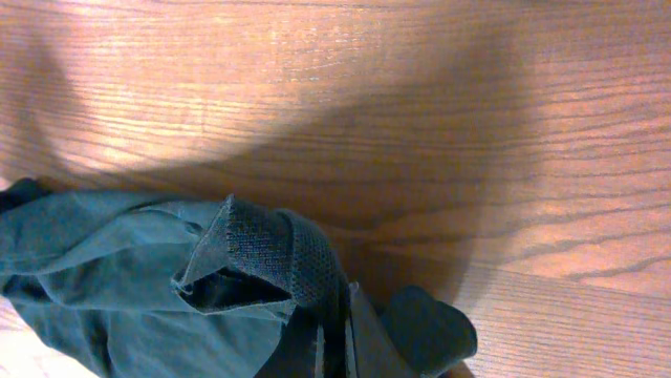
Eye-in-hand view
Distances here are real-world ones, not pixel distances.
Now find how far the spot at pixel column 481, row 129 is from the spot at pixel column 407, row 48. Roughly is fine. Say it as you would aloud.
eight centimetres

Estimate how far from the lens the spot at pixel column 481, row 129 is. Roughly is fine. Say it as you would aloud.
twenty-five centimetres

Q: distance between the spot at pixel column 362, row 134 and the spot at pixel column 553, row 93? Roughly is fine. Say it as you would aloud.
fourteen centimetres

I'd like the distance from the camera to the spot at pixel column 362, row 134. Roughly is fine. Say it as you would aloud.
twenty-eight centimetres

